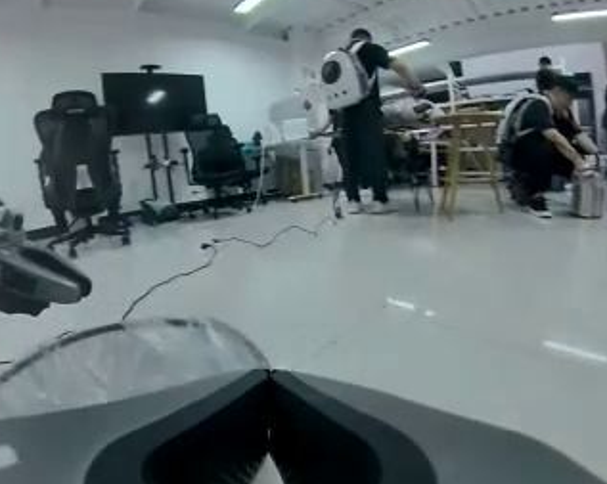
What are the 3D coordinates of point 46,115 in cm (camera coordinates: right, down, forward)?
(-162.5, -81.7, 134.3)

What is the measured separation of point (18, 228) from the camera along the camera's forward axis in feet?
0.827

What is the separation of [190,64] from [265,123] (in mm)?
1437

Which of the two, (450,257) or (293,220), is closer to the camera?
(450,257)

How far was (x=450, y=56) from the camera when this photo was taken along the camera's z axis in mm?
4763

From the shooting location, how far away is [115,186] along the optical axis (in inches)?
70.32

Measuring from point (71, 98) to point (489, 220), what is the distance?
2872mm

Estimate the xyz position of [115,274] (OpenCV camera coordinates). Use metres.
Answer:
(-0.930, 0.167, 1.260)

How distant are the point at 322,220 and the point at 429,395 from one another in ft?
5.918

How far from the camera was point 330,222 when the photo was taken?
2.152 meters

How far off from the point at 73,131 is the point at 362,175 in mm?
2131

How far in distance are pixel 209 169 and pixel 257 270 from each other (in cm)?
227.9

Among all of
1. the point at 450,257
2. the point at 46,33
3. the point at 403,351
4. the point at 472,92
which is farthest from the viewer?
the point at 472,92

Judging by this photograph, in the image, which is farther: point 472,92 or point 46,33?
point 472,92

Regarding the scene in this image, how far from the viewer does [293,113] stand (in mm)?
4136

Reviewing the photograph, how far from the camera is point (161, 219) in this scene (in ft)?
9.313

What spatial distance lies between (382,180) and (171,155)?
2.538 metres

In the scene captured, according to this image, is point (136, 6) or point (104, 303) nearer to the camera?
point (104, 303)

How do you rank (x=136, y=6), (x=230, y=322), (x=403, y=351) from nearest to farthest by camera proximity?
1. (x=403, y=351)
2. (x=230, y=322)
3. (x=136, y=6)

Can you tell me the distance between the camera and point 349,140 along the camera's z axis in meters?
2.281

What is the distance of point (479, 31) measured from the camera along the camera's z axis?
4.075 metres

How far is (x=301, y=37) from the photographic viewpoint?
4.459 metres

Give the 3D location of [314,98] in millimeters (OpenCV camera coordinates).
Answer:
(220, -2375, 4496)
